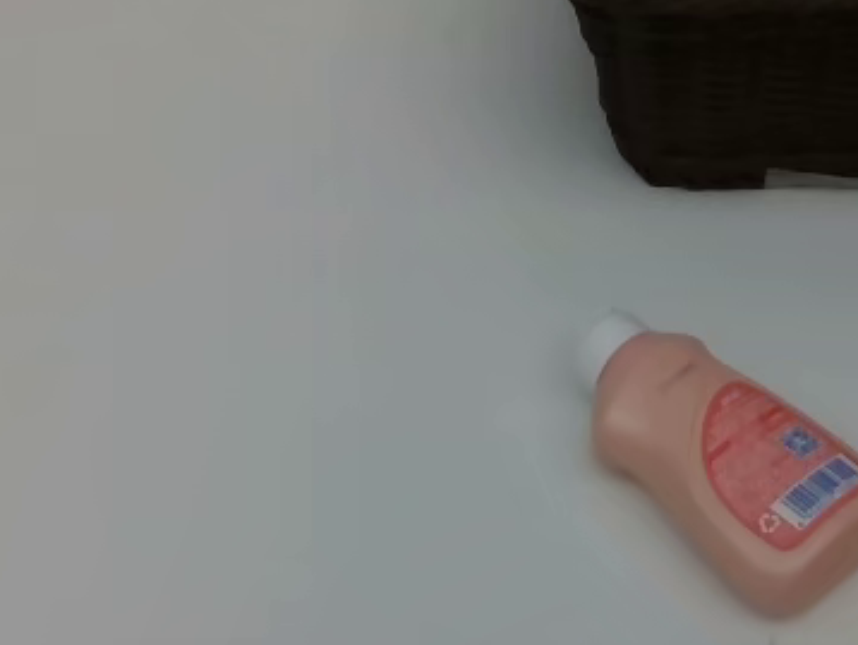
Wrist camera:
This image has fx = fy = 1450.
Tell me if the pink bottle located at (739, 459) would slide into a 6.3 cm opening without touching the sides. Yes
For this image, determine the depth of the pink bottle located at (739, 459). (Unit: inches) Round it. It's 16 in away.
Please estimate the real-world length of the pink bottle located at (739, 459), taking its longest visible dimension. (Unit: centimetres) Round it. 11 cm.
